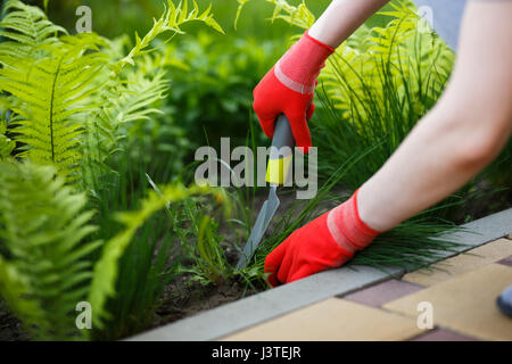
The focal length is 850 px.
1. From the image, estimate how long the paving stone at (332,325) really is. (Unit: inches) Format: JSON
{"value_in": 8.0}
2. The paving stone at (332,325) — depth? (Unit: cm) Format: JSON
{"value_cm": 90.4}
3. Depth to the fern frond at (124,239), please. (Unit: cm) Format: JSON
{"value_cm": 82.4}
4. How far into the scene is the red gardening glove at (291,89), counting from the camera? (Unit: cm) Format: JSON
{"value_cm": 113.7}
